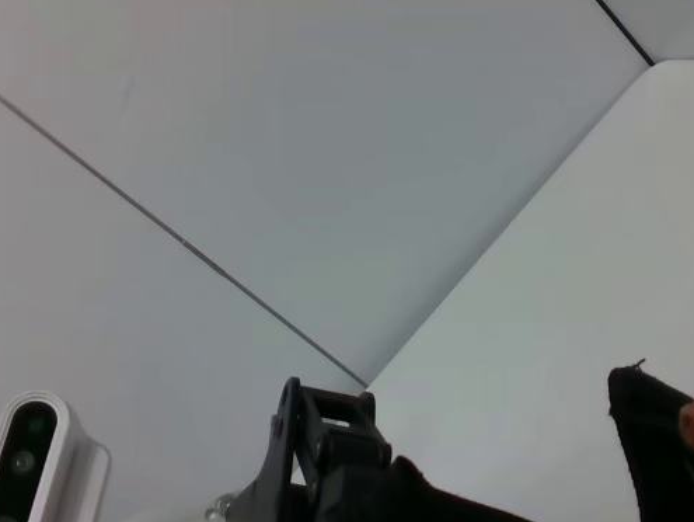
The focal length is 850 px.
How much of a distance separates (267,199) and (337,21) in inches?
6.40

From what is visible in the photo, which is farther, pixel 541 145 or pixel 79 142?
pixel 541 145

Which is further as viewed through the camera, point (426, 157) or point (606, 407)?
point (426, 157)

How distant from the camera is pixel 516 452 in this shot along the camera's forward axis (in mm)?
561

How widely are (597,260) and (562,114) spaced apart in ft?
0.678

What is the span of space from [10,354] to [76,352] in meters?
0.051

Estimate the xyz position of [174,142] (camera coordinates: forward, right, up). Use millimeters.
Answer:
(713, -142, 98)

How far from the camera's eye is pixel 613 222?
2.120 ft

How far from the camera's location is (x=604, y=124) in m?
0.764

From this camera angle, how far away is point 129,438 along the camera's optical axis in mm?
769

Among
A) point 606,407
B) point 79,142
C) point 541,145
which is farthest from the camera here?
point 541,145

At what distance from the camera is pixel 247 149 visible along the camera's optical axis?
0.728 metres

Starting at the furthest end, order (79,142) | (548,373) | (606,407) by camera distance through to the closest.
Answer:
(79,142) → (548,373) → (606,407)

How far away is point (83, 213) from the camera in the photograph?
710 millimetres

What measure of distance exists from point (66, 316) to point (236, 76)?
0.804ft

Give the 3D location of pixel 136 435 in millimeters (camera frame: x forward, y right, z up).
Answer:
(770, -186, -155)

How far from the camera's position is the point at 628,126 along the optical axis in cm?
72.7

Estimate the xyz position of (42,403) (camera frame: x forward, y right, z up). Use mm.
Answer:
(319, -110, -52)

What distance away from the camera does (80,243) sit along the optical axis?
0.716 meters

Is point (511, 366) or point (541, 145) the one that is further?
point (541, 145)

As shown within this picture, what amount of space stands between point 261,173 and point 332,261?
0.103 meters

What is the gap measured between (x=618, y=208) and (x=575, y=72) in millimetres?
181

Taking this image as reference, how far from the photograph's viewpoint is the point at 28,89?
26.67 inches
